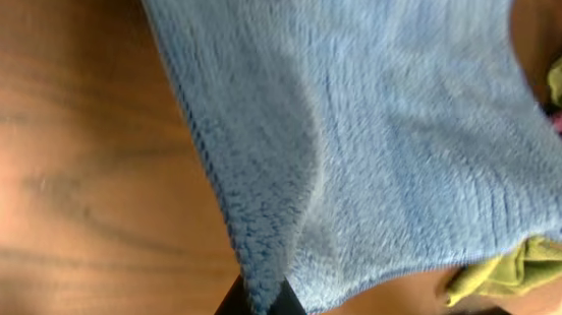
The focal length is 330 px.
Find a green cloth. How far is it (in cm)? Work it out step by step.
Location: (522, 270)
Edges: (446, 303), (560, 250)
Apparent span = √((560 − 446)² + (303 − 250)²) = 126 px
Real span ≈ 17.1 cm
Distance = focal length × real span ÷ apparent span = 330 × 17.1 ÷ 126 = 44.8 cm
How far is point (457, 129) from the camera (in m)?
0.227
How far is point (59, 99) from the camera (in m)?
0.147
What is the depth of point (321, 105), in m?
0.199
